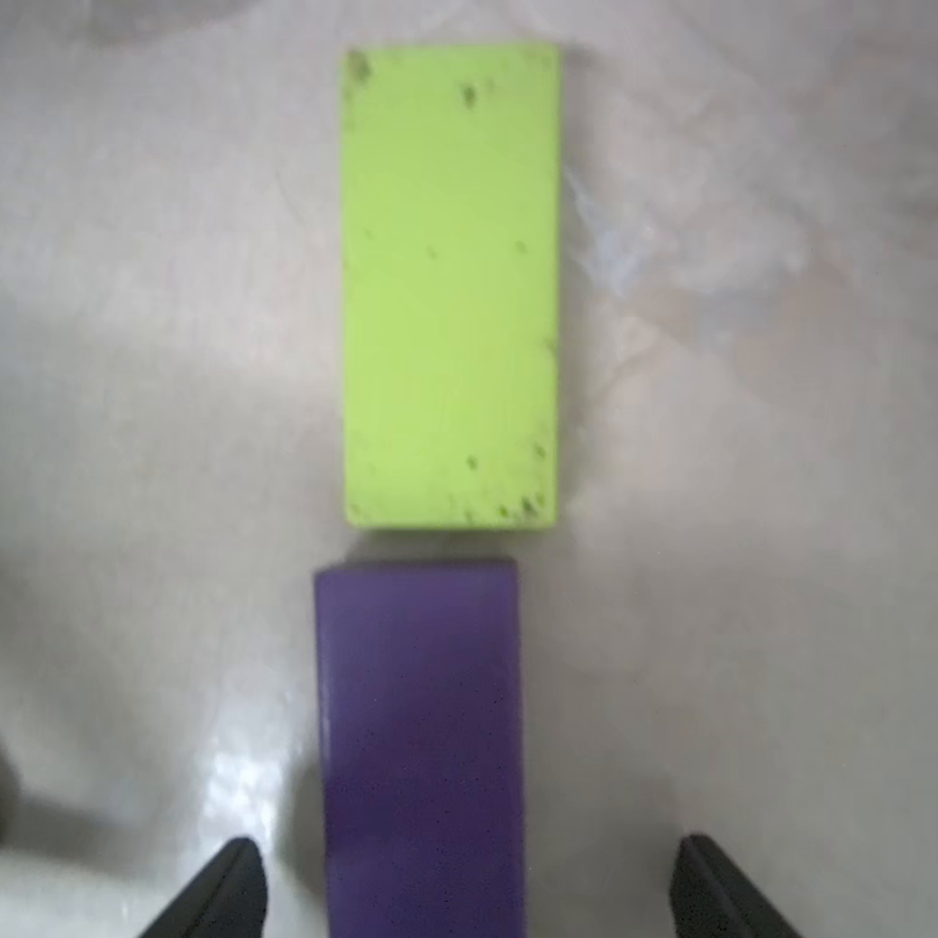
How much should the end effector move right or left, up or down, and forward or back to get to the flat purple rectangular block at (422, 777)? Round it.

left: 1 centimetre / up: 2 centimetres / forward: 0 centimetres

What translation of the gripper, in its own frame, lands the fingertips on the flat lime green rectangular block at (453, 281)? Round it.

left: 0 centimetres / up: 8 centimetres / forward: 3 centimetres

